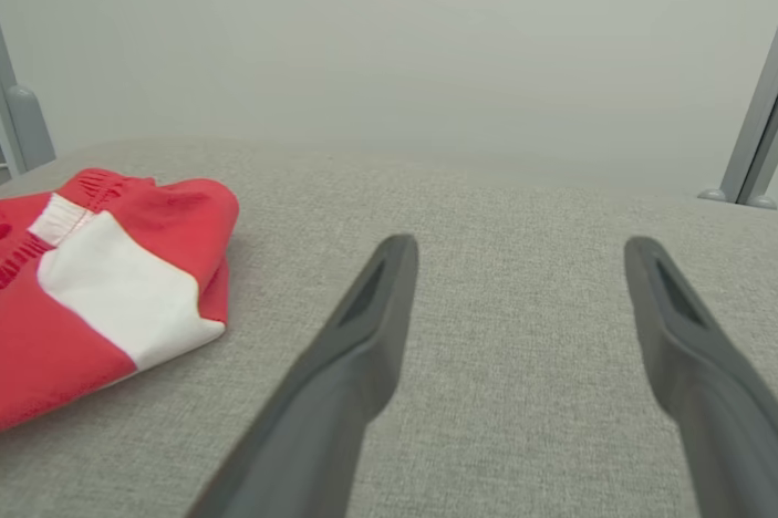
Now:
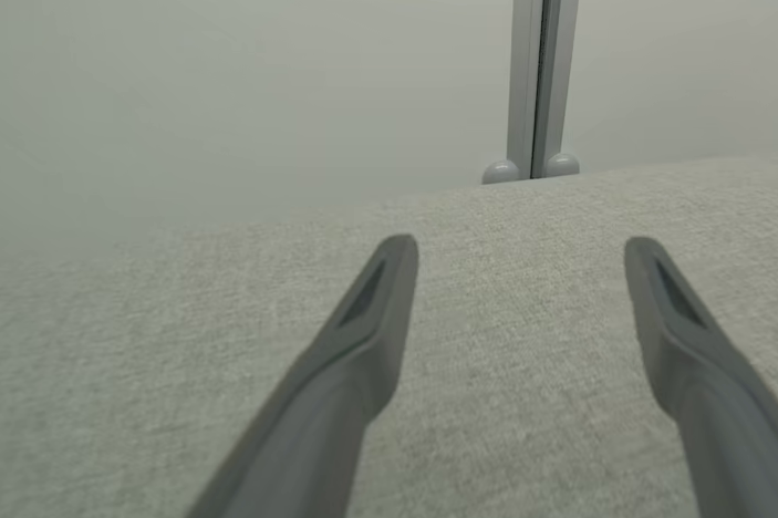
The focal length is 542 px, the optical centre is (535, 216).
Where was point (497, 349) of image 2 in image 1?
[719, 258]
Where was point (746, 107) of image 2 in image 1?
out of view
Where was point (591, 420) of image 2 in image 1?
[755, 289]
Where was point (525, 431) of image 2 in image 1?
[727, 283]
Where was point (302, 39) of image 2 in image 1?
[610, 74]
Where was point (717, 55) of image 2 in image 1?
out of view
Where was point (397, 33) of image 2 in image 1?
[672, 82]
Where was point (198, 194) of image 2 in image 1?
[514, 155]
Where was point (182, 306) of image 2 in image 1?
[584, 204]
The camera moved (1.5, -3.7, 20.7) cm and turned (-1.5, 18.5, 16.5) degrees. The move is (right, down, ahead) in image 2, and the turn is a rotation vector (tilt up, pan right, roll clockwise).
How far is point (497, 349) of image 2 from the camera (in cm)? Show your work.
Same point in image 1: (719, 258)
Lens distortion: small
Corrected for the turn = (719, 258) rotated by (1.5, -18.5, -16.5) degrees = (542, 215)
Disparity in y = 215 - 349 = -134 px
Pixels from centre = 215 - 216 = -1 px
Depth = (focal length * move down - pixels from centre * move ahead) / disparity = (542 * (-3.7) - (-1) * 20.7) / (-134) = (-2005.4 - (-20.7)) / (-134) = -1984.7 / (-134) = 14.8 cm
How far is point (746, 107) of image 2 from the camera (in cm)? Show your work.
Same point in image 1: out of view, so can't triangulate
Depth ≈ 63.5 cm
